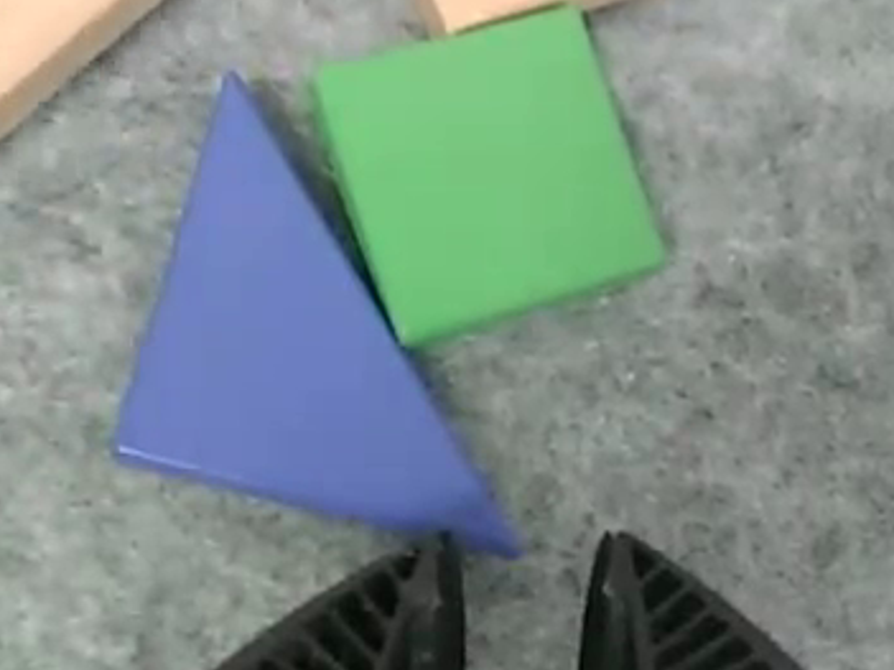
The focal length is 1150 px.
If the robot picked up the green square, it would carry it to the blue triangle by moving it to the left in the frame.
For the blue triangle versus the green square in the camera frame, the vertical direction is down.
